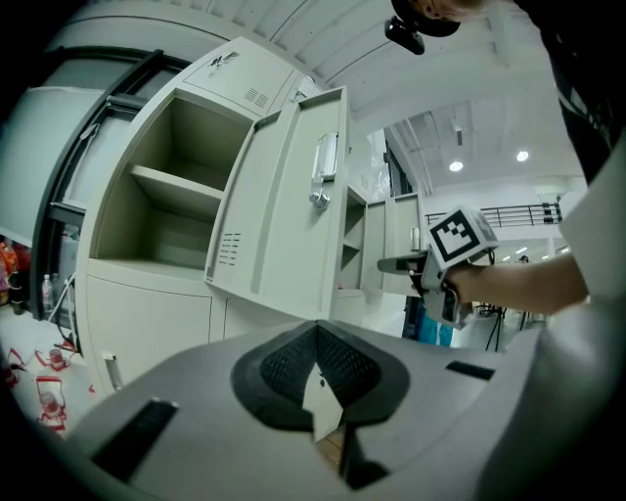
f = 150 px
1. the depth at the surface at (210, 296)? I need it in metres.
0.250 m
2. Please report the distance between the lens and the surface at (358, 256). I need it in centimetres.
72.2 cm
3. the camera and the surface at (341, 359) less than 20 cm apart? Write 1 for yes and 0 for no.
1
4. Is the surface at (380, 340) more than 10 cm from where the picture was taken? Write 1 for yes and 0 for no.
0
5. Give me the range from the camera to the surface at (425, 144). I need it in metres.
3.118 m
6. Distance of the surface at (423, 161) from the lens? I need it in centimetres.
362.1 cm
